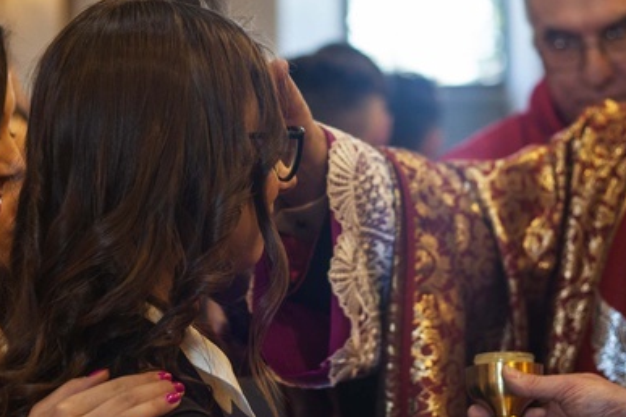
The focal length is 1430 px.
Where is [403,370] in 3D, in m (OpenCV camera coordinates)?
(0.16, 0.28, 2.47)

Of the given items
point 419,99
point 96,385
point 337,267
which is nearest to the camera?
point 96,385

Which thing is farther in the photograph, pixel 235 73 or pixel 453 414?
pixel 453 414

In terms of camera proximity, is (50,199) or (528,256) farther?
(528,256)

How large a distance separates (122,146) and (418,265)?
910 millimetres

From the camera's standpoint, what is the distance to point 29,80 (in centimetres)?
206

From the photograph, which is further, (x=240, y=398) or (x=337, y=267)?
(x=337, y=267)

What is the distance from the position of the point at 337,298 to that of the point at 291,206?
20cm

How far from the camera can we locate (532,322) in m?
2.65

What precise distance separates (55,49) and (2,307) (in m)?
0.67

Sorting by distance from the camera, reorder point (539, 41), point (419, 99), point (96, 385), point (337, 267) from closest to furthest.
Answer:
1. point (96, 385)
2. point (337, 267)
3. point (539, 41)
4. point (419, 99)

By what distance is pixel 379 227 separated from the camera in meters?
2.54

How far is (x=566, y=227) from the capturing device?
8.61 ft

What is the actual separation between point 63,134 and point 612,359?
44.6 inches

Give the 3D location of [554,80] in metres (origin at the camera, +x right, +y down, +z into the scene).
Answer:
(0.65, -0.35, 3.85)

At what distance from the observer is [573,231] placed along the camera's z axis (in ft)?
8.54

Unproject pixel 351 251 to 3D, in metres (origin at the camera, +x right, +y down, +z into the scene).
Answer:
(0.07, 0.07, 2.48)

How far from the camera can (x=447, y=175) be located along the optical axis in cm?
267

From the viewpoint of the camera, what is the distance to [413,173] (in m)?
2.63

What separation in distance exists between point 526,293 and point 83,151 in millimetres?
1111

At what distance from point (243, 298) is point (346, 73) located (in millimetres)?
1689

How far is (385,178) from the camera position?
8.46 feet

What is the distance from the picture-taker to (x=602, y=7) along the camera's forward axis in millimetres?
3727
